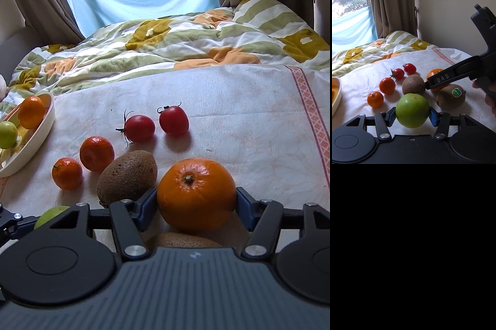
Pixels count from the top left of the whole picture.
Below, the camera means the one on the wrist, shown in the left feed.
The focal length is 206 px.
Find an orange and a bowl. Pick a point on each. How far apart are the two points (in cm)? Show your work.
Orange: at (196, 194), depth ≈ 11.3 cm
Bowl: at (41, 141), depth ≈ 25.4 cm
Offset across the image ≈ 24.2 cm
Depth offset = 25.4 - 11.3 = 14.1 cm
Distance = √(offset across the image² + depth offset²) = √(24.2² + 14.1²) = 28.0 cm
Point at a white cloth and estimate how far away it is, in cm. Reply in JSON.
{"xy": [246, 117], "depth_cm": 22.2}
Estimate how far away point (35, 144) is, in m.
0.24
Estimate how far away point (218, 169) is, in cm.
12.5
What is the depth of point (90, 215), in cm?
8.3
